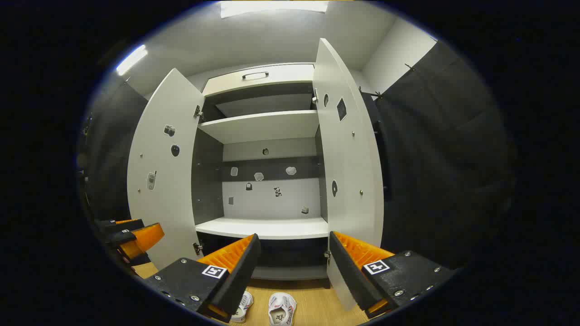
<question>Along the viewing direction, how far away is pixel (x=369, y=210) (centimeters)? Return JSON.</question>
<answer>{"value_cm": 16.4}</answer>
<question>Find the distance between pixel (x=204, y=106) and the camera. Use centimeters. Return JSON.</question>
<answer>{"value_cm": 50.0}</answer>
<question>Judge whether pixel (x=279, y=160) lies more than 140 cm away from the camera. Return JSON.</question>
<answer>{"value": false}</answer>
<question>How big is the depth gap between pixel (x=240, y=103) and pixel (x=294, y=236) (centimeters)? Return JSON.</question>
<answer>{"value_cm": 23.3}</answer>
